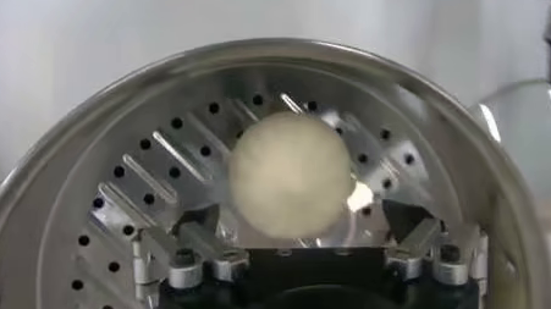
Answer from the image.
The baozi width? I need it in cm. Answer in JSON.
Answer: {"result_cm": 7.3}
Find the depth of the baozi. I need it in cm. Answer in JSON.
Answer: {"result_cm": 21.3}
